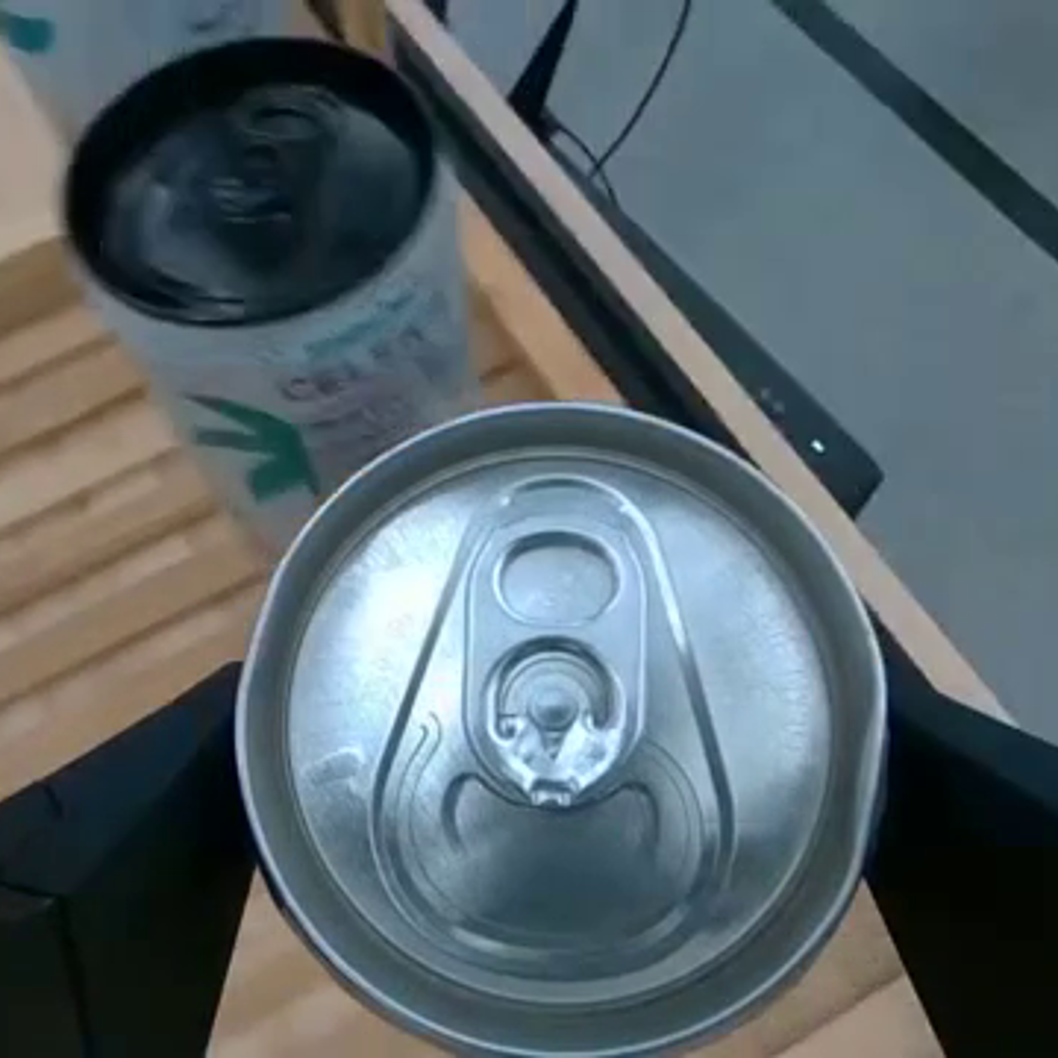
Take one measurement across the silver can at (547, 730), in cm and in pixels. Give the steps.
Physical size ≈ 5.7 cm
Edge pixels: (239, 730), (883, 730)
Size in pixels = 883 − 239 = 644 px
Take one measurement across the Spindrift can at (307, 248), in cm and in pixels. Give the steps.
Physical size ≈ 5.1 cm
Edge pixels: (141, 359), (440, 162)
Size in pixels = √((440 − 141)² + (359 − 162)²) = 358 px
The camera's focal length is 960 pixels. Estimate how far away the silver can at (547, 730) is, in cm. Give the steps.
Distance from the camera = focal length × physical size ÷ size in pixels = 960 × 5.7 ÷ 644 = 8.5 cm
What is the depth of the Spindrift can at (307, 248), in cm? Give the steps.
Distance from the camera = focal length × physical size ÷ size in pixels = 960 × 5.1 ÷ 358 = 13.7 cm
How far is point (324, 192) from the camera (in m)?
0.14
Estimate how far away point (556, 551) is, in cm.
9.1
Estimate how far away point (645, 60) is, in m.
1.50
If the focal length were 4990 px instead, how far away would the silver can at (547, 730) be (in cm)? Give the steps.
Distance from the camera = focal length × physical size ÷ size in pixels = 4990 × 5.7 ÷ 644 = 44.2 cm
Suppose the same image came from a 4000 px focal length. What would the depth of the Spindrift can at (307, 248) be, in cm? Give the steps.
Distance from the camera = focal length × physical size ÷ size in pixels = 4000 × 5.1 ÷ 358 = 57.0 cm
